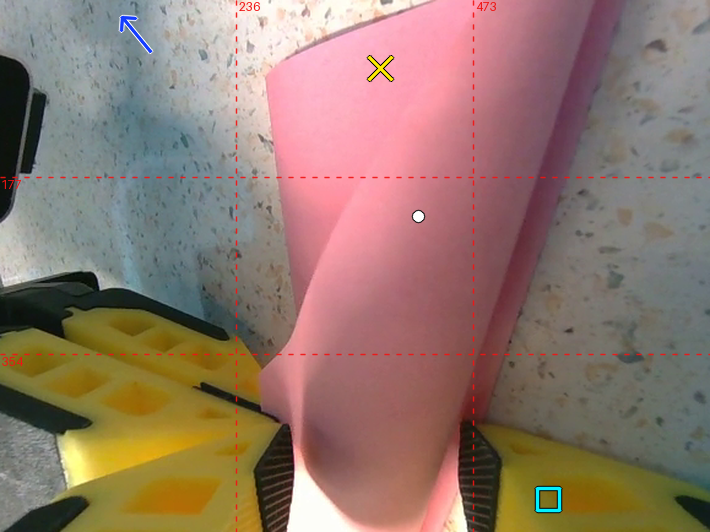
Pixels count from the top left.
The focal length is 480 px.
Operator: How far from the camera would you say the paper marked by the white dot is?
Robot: 81 mm
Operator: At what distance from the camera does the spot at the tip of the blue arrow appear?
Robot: 156 mm
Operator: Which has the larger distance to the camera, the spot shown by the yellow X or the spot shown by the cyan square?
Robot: The spot shown by the yellow X
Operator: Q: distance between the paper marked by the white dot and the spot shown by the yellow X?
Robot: 30 mm
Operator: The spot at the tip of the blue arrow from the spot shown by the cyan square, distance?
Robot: 177 mm
